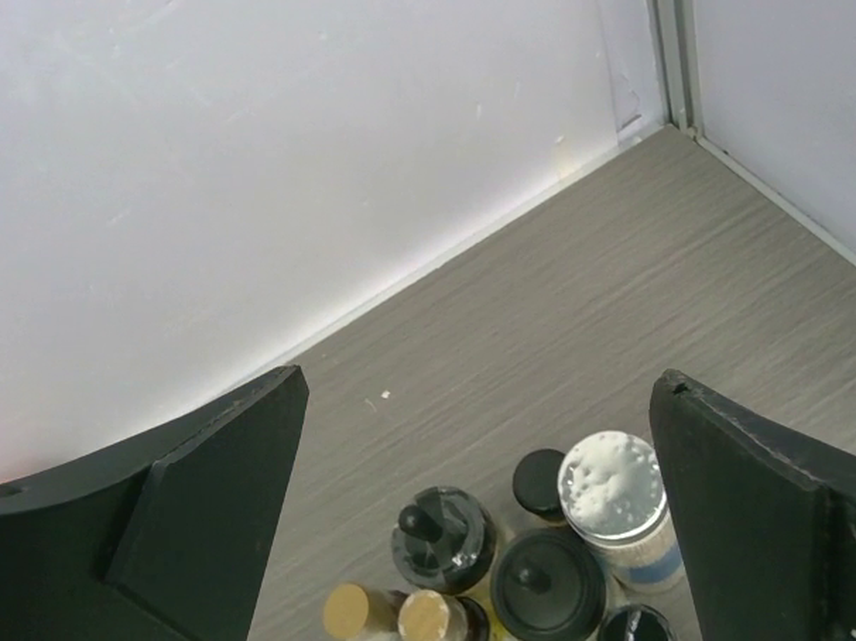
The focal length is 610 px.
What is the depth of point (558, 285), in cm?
57.7
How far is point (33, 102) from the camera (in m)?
0.422
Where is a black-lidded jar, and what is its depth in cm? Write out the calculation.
Pixel: (547, 578)
Opposite edges: (492, 584), (606, 584)
Apparent size = 606 − 492 = 114 px
Real size ≈ 6.3 cm
Distance from the camera = focal length × real size ÷ apparent size = 610 × 6.3 ÷ 114 = 33.7 cm
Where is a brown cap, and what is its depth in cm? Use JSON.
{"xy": [356, 613], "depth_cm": 31.8}
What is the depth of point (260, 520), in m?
0.123
